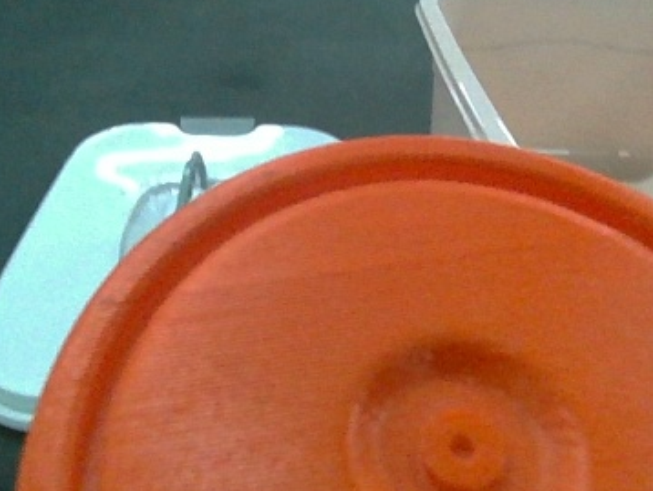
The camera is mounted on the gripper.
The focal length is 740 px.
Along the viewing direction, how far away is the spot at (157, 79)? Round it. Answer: 31 in
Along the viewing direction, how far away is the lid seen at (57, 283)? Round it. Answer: 18 in
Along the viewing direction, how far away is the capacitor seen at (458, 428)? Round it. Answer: 3 in
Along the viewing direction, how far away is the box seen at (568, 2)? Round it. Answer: 22 in
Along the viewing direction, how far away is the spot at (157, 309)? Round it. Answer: 3 in
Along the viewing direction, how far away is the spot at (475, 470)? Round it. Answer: 3 in
